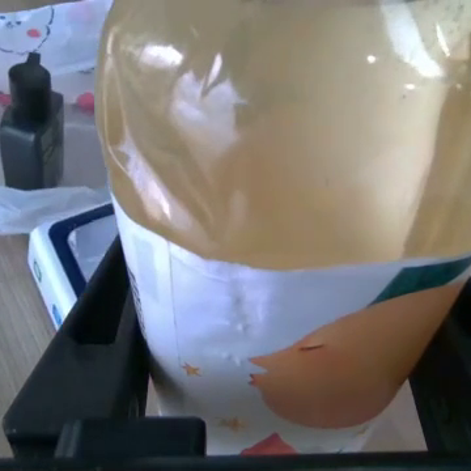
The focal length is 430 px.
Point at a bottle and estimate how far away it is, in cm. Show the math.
Location: (30, 131)
Edges: (1, 121), (63, 121)
Size in pixels = 63 − 1 = 62 px
True size ≈ 5.3 cm
Depth = focal length × true size ÷ size in pixels = 430 × 5.3 ÷ 62 = 36.8 cm
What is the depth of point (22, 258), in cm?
37.8
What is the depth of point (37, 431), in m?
0.069
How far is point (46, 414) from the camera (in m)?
0.071
